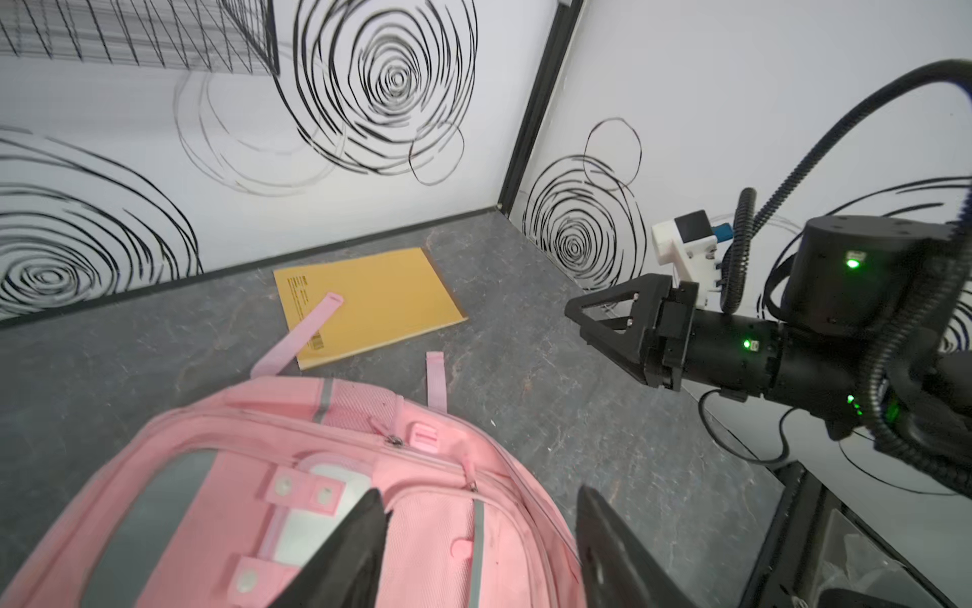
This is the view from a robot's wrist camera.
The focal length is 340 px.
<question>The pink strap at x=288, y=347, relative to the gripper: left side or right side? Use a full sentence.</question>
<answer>With the gripper as reference, the pink strap at x=288, y=347 sits to the left.</answer>
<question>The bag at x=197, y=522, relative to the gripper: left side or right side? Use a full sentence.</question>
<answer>With the gripper as reference, the bag at x=197, y=522 sits to the left.</answer>
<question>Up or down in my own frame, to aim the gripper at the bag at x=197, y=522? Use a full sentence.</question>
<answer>In the gripper's own frame, pointing straight at the bag at x=197, y=522 requires the gripper to move down.</answer>
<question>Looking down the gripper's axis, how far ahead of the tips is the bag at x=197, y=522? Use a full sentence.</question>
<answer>Moving straight along its axis, the tool tip reaches the level of the bag at x=197, y=522 after 11.5 cm.</answer>
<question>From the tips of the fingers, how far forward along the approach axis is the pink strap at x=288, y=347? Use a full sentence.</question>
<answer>Only counting the approach direction, the pink strap at x=288, y=347 is forward of the fingertip plane by 32.4 cm.</answer>
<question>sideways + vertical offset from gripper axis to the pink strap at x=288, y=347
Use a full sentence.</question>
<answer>Aligning the claw with the pink strap at x=288, y=347 in the gripper's frame takes 25.4 cm left and 15.7 cm down.</answer>
